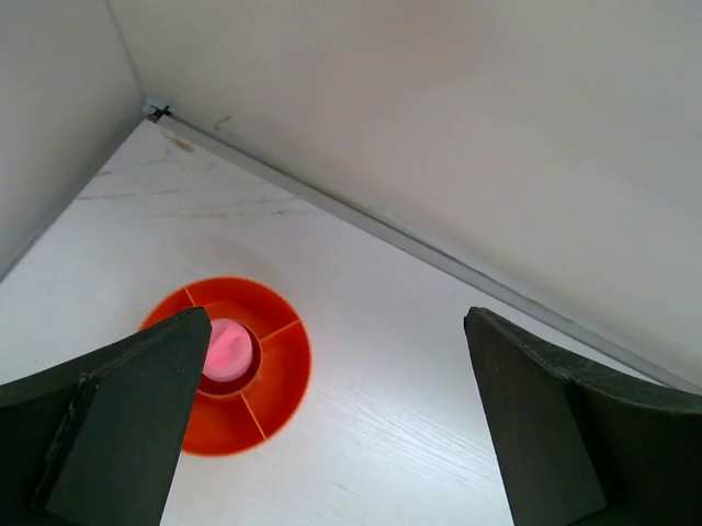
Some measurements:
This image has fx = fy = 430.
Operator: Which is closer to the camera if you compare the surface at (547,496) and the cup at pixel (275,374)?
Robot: The surface at (547,496).
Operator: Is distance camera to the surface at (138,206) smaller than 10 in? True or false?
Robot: False.
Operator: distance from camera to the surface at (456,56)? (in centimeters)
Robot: 32 cm.
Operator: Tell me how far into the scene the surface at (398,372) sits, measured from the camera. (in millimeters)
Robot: 484 mm.
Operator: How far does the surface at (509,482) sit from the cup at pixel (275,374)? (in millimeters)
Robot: 325 mm.
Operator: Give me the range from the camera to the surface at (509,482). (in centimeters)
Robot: 11 cm.
